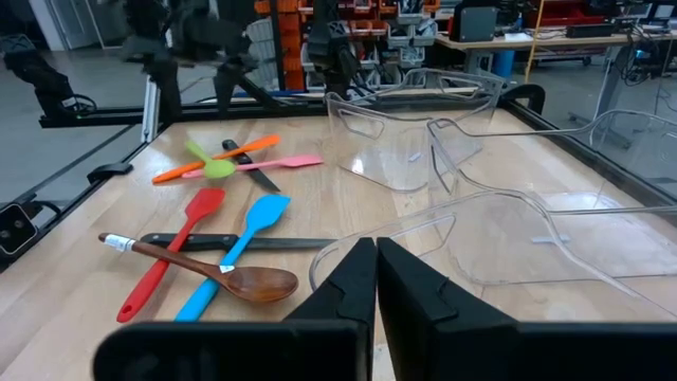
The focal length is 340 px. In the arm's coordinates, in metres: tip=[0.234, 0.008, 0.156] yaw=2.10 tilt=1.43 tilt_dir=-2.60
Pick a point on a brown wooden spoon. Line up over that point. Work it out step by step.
Brown wooden spoon: at (261, 285)
Spot straight below the gripper: below the picture
Gap right in the picture ~ -0.088 m
Gap up in the picture ~ 0.131 m
Picture right, in the arm's axes = (cos(yaw), sin(yaw)) = (cos(2.10), sin(2.10)) = (-0.505, 0.863)
Picture up, in the arm's axes = (-sin(yaw), cos(yaw)) = (-0.863, -0.505)
Move = gap right * picture right + gap up * picture up = -0.088 * (-0.505, 0.863) + 0.131 * (-0.863, -0.505) = (-0.069, -0.142) m
Goal = tip + move = (0.234, 0.008) + (-0.069, -0.142) = (0.165, -0.134) m
Distance to move = sqrt((-0.069)**2 + (-0.142)**2) = 0.158 m
Lined up already (within 0.02 m)? 0.158 >= 0.02, so no
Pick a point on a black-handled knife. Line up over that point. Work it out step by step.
Black-handled knife: at (201, 242)
Spot straight below the gripper: below the picture
Gap right in the picture ~ -0.169 m
Gap up in the picture ~ 0.204 m
Picture right, in the arm's axes = (cos(yaw), sin(yaw)) = (cos(2.10), sin(2.10)) = (-0.505, 0.863)
Picture up, in the arm's axes = (-sin(yaw), cos(yaw)) = (-0.863, -0.505)
Move = gap right * picture right + gap up * picture up = -0.169 * (-0.505, 0.863) + 0.204 * (-0.863, -0.505) = (-0.091, -0.249) m
Goal = tip + move = (0.234, 0.008) + (-0.091, -0.249) = (0.143, -0.241) m
Distance to move = sqrt((-0.091)**2 + (-0.249)**2) = 0.265 m
Lined up already (within 0.02 m)? 0.265 >= 0.02, so no
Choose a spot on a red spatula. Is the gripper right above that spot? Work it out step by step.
Red spatula: at (205, 202)
Spot straight below the gripper: below the picture
Gap right in the picture ~ -0.186 m
Gap up in the picture ~ 0.272 m
Picture right, in the arm's axes = (cos(yaw), sin(yaw)) = (cos(2.10), sin(2.10)) = (-0.505, 0.863)
Picture up, in the arm's axes = (-sin(yaw), cos(yaw)) = (-0.863, -0.505)
Move = gap right * picture right + gap up * picture up = -0.186 * (-0.505, 0.863) + 0.272 * (-0.863, -0.505) = (-0.141, -0.298) m
Goal = tip + move = (0.234, 0.008) + (-0.141, -0.298) = (0.093, -0.290) m
Distance to move = sqrt((-0.141)**2 + (-0.298)**2) = 0.330 m
Lined up (within 0.02 m)? 0.330 >= 0.02, so no
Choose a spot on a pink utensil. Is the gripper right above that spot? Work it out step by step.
Pink utensil: at (302, 160)
Spot straight below the gripper: below the picture
Gap right in the picture ~ -0.083 m
Gap up in the picture ~ 0.416 m
Picture right, in the arm's axes = (cos(yaw), sin(yaw)) = (cos(2.10), sin(2.10)) = (-0.505, 0.863)
Picture up, in the arm's axes = (-sin(yaw), cos(yaw)) = (-0.863, -0.505)
Move = gap right * picture right + gap up * picture up = -0.083 * (-0.505, 0.863) + 0.416 * (-0.863, -0.505) = (-0.317, -0.282) m
Goal = tip + move = (0.234, 0.008) + (-0.317, -0.282) = (-0.083, -0.274) m
Distance to move = sqrt((-0.317)**2 + (-0.282)**2) = 0.424 m
Lined up (within 0.02 m)? 0.424 >= 0.02, so no
